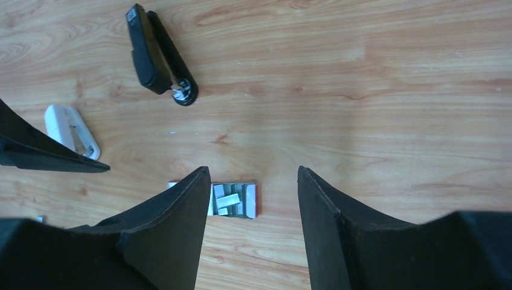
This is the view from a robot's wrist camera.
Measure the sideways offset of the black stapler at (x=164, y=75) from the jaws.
94 millimetres to the left
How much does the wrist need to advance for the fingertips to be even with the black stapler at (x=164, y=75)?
around 161 millimetres
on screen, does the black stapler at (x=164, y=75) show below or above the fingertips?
above
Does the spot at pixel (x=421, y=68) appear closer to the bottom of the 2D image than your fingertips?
no
